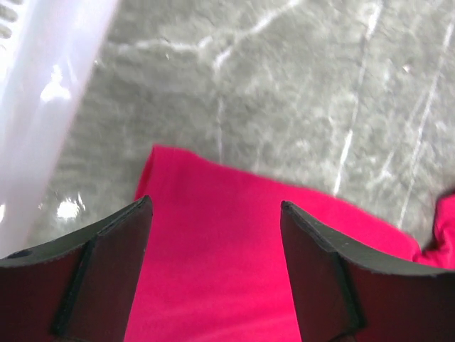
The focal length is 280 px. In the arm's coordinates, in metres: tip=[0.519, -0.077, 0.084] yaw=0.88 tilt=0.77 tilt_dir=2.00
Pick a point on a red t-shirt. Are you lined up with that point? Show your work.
Red t-shirt: at (234, 263)
Where the gripper would land if it went straight down: (184, 179)
Offset right in the image ≈ 0.044 m
Offset up in the image ≈ -0.079 m
Image right, in the arm's axes = (cos(yaw), sin(yaw)) = (cos(0.88), sin(0.88)) = (0.637, 0.771)
Image up, in the arm's axes = (-sin(yaw), cos(yaw)) = (-0.771, 0.637)
Move = offset right × image right + offset up × image up = 0.044 × (0.637, 0.771) + (-0.079) × (-0.771, 0.637) = (0.089, -0.016) m
Target = tip + move = (0.519, -0.077) + (0.089, -0.016) = (0.608, -0.093) m
Distance to move = √(0.089² + (-0.016)²) = 0.090 m
Lined up (within 0.02 m)? 0.090 ≥ 0.02, so no
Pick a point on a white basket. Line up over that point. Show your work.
White basket: at (43, 100)
Where the gripper would land if it went straight down: (184, 179)
Offset right in the image ≈ -0.086 m
Offset up in the image ≈ 0.056 m
Image right, in the arm's axes = (cos(yaw), sin(yaw)) = (cos(0.88), sin(0.88)) = (0.637, 0.771)
Image up, in the arm's axes = (-sin(yaw), cos(yaw)) = (-0.771, 0.637)
Move = offset right × image right + offset up × image up = -0.086 × (0.637, 0.771) + 0.056 × (-0.771, 0.637) = (-0.098, -0.031) m
Target = tip + move = (0.519, -0.077) + (-0.098, -0.031) = (0.421, -0.108) m
Distance to move = √((-0.098)² + (-0.031)²) = 0.103 m
Lined up before moving (within 0.02 m)? 0.103 ≥ 0.02, so no
